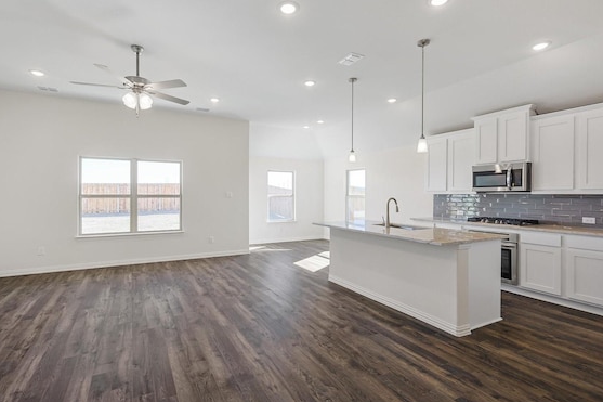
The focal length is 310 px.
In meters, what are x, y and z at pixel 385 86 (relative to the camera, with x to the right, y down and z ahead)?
(1.27, -1.74, 4.69)

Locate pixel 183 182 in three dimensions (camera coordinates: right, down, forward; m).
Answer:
(-2.44, -0.38, 6.27)

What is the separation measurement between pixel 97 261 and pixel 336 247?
4.37 metres

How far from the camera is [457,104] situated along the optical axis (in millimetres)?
5032

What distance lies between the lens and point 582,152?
3.89 meters

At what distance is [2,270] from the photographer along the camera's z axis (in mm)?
4908

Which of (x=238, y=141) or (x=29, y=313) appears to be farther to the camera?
(x=238, y=141)

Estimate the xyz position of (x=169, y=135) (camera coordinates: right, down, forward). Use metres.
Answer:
(-2.66, -1.31, 6.10)

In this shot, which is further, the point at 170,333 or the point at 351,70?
the point at 351,70

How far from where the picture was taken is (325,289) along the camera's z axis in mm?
4493

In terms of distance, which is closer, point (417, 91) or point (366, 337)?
point (366, 337)

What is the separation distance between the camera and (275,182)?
888cm

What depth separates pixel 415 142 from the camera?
6.61 metres

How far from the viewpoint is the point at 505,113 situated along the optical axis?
4597mm

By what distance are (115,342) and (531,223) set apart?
538cm

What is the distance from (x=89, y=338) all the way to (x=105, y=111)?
425cm

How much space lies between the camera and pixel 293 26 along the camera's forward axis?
2.97 meters

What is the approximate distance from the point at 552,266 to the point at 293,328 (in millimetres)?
3296

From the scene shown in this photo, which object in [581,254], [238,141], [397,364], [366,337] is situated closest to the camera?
[397,364]

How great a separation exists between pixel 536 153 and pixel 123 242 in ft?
22.7

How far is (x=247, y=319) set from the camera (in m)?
3.42

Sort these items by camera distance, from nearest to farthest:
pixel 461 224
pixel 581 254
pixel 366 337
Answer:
pixel 366 337 → pixel 581 254 → pixel 461 224

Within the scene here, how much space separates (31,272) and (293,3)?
5893 mm
